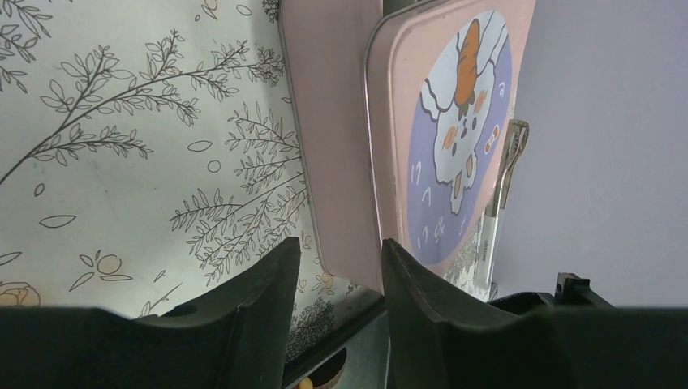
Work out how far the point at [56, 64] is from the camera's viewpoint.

roughly 0.103 m

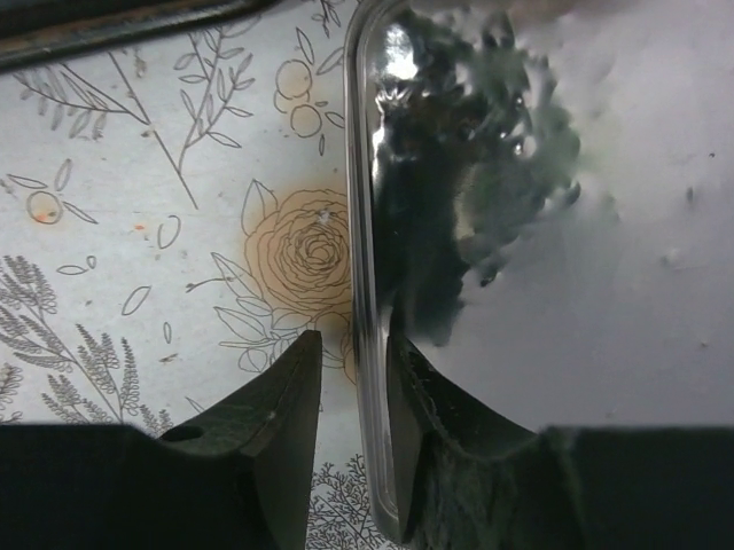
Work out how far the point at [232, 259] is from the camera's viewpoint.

roughly 0.144 m

